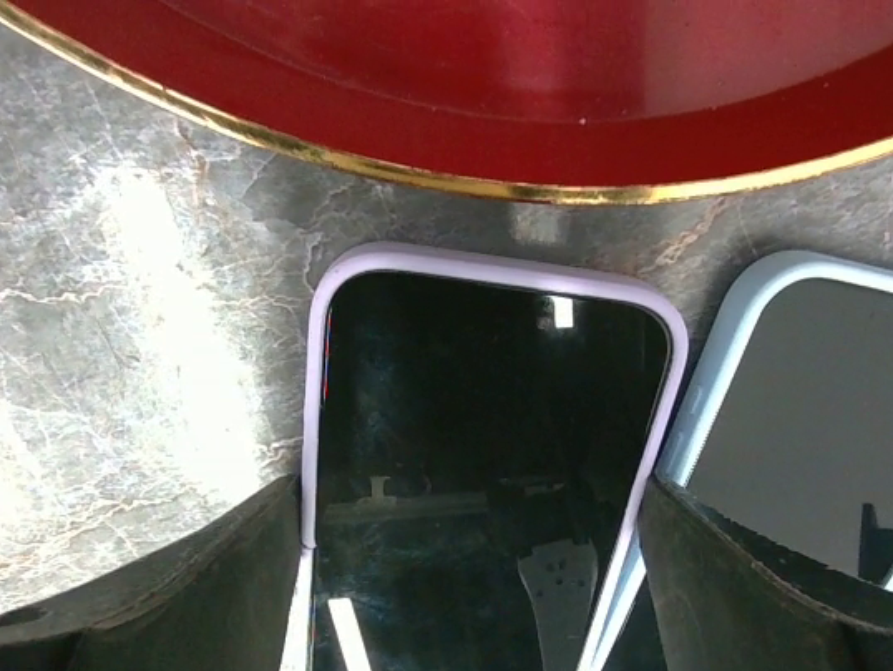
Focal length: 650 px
- Viewing this image upside down (turned, not mirrored), which side of the lilac-cased phone located at x=485, y=499 is the blue-cased phone located at x=834, y=432 on, right or left? Return JSON.
- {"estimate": "left"}
- Is it untrue that the lilac-cased phone located at x=485, y=499 is not left of the blue-cased phone located at x=834, y=432? Return JSON.
- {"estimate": "yes"}
